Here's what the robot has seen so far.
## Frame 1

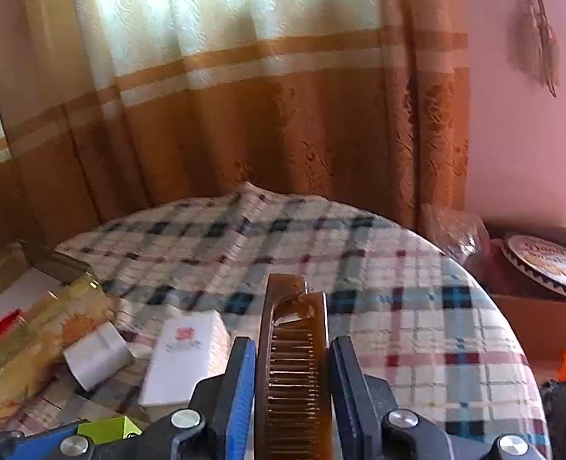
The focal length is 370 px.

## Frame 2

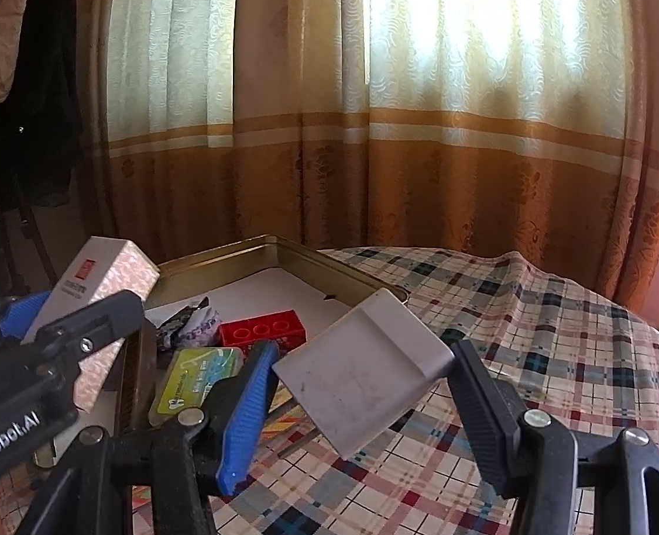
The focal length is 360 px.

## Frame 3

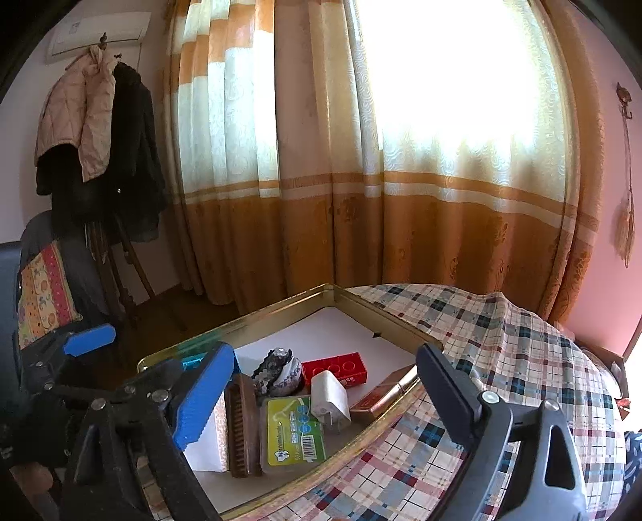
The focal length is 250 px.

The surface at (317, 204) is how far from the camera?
72.4cm.
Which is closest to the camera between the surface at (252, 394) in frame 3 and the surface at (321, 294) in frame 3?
That would be the surface at (252, 394) in frame 3.
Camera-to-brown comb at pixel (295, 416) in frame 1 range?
I'd say 10.0cm.
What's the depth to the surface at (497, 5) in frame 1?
52.6cm or so.
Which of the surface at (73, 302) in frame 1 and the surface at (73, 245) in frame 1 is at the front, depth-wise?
Closer: the surface at (73, 302) in frame 1
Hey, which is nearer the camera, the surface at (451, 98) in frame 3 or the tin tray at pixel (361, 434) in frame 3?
Going with the tin tray at pixel (361, 434) in frame 3.
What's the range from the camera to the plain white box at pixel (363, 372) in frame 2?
That's 10.4cm.
